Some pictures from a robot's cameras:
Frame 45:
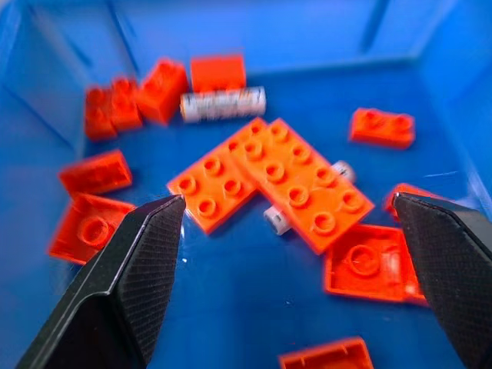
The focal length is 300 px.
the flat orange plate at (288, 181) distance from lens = 0.14 meters
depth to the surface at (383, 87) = 0.19 meters
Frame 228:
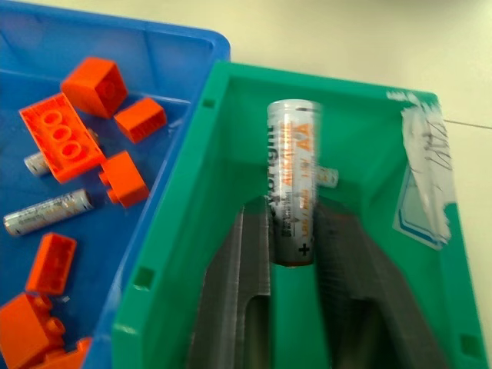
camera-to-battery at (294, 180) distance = 0.08 meters
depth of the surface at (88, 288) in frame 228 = 0.18 meters
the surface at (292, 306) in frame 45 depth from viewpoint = 0.14 meters
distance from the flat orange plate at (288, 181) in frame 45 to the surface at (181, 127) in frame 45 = 0.08 meters
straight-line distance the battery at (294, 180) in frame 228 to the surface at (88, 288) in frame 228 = 0.16 meters
